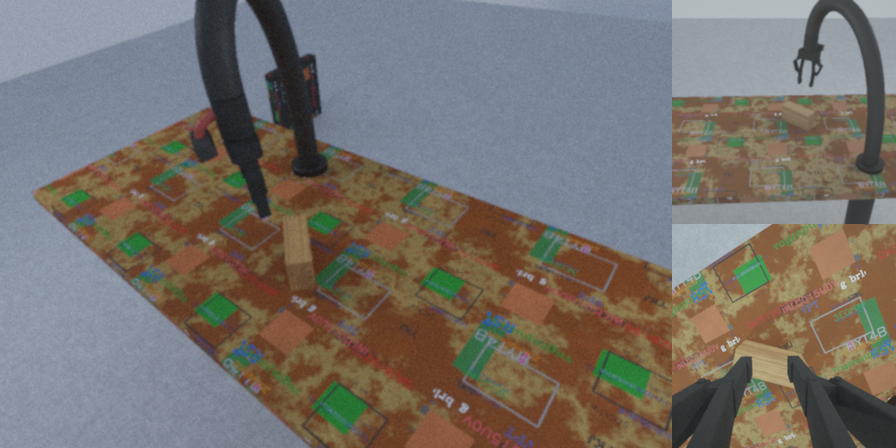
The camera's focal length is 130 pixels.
- measured depth of the block at (767,362) (millimeters): 216
- the point at (878,344) depth estimate (millimeters): 295
- how much farther the point at (785,419) is than the point at (745,332) (millimeters): 50
- nearest pick (the point at (742,321), the point at (699,387)): point at (699,387)
